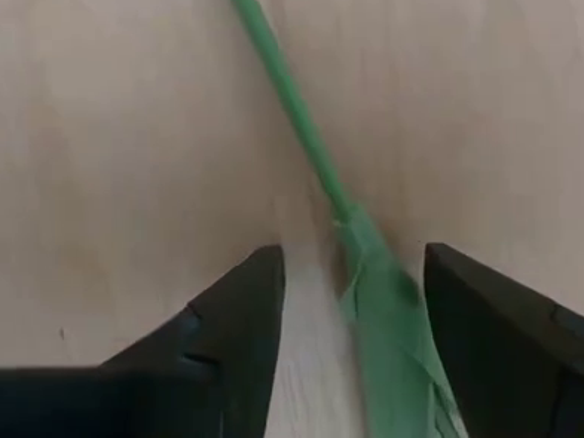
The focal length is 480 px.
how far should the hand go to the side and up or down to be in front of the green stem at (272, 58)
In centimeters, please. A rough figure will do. left by 2; up by 4
